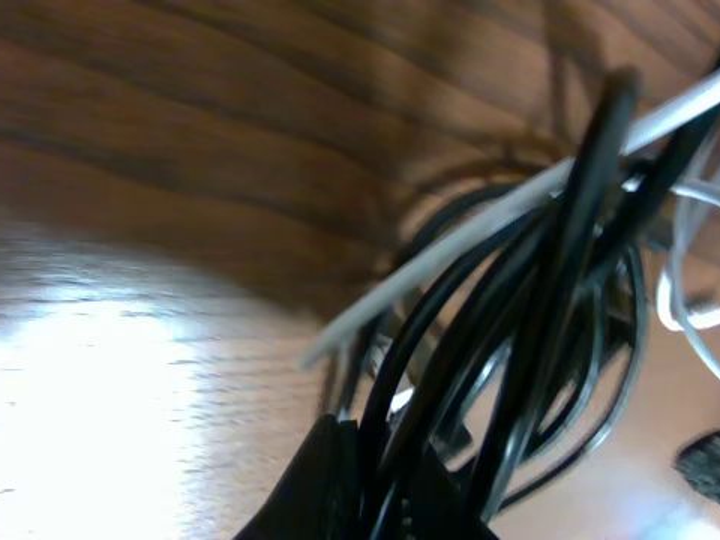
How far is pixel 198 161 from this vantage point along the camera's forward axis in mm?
85

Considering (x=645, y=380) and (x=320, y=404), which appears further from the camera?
(x=645, y=380)

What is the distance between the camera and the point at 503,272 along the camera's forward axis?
0.285 feet

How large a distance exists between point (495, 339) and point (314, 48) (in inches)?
2.37

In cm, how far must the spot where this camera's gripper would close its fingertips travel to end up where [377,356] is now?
3.2

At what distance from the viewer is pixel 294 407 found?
12.3 cm

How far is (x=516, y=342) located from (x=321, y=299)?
0.04 m

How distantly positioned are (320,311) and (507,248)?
4.5cm

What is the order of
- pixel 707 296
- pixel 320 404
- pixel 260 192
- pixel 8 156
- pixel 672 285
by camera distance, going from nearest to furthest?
pixel 8 156, pixel 260 192, pixel 320 404, pixel 672 285, pixel 707 296

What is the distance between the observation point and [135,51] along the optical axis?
73 mm

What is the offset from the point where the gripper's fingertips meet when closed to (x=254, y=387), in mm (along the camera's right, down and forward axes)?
(-25, -6, 19)

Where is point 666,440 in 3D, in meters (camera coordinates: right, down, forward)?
(0.175, 0.097, 0.272)

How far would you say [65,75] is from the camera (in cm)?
7.0

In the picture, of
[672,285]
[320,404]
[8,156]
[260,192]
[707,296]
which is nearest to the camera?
[8,156]

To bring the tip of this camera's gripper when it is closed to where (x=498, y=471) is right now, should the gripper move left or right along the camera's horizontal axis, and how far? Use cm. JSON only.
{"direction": "right", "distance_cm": 2.3}

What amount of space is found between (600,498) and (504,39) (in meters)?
0.26

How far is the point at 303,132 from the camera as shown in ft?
0.30

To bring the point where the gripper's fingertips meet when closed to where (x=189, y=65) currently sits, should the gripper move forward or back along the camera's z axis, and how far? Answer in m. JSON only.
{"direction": "back", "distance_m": 0.018}

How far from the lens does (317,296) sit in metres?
0.11

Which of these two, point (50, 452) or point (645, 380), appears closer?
point (50, 452)

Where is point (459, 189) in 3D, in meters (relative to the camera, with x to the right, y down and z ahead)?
(0.024, -0.019, 0.115)

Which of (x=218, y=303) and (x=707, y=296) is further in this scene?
(x=707, y=296)

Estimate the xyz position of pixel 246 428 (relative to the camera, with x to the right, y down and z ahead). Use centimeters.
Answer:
(-2.8, 3.9, 11.9)

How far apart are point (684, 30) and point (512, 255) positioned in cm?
9.1

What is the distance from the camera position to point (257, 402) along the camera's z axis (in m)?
0.12

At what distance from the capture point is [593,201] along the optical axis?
0.08 meters
